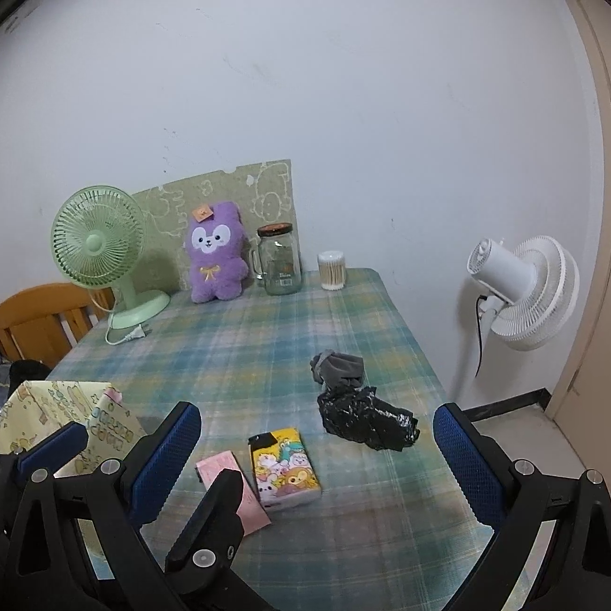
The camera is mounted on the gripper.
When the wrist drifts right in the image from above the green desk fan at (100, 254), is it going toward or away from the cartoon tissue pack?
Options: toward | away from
toward

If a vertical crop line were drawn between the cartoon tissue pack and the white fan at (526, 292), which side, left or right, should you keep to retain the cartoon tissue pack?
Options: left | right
left

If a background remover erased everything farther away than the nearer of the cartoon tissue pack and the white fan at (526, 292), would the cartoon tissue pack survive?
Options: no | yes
yes

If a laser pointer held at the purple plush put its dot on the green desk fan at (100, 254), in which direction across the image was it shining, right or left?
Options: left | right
left

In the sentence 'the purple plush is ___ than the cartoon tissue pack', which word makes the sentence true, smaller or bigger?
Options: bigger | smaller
bigger

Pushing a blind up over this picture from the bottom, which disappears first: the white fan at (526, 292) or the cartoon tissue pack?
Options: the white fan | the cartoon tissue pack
the cartoon tissue pack

